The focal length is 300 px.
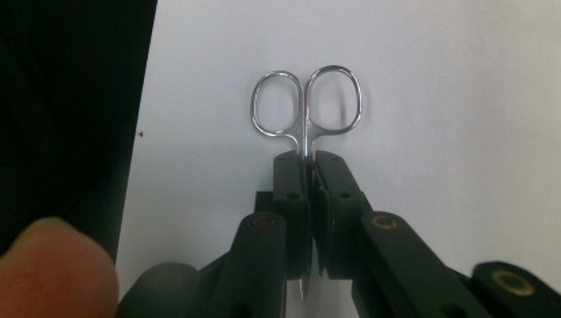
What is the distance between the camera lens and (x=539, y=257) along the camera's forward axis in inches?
4.37

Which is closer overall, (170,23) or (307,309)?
(307,309)

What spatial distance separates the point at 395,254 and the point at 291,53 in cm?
9.2

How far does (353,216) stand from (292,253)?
20 mm

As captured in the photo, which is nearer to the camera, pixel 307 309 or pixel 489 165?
pixel 307 309

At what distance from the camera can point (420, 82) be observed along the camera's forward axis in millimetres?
121

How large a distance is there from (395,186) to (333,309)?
51 millimetres

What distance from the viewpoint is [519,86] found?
120 mm

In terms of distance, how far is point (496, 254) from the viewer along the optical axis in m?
0.111

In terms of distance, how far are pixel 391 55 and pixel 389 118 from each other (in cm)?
2.8

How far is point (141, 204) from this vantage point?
114 mm

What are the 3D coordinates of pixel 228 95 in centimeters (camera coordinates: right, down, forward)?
(-2.1, -2.6, 12.0)

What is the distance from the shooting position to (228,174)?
11.6cm

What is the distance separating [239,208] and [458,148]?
9.0 centimetres

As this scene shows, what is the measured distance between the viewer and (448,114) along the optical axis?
0.390 ft

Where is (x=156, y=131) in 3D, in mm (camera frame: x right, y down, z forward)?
(-50, -11, 118)

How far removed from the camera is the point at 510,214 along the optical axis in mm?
113

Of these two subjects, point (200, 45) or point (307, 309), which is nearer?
point (307, 309)

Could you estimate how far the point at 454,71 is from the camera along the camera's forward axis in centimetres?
12.1

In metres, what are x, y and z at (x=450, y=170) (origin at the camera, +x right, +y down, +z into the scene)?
(0.067, 0.005, 0.116)

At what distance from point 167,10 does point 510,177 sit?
15.6 cm
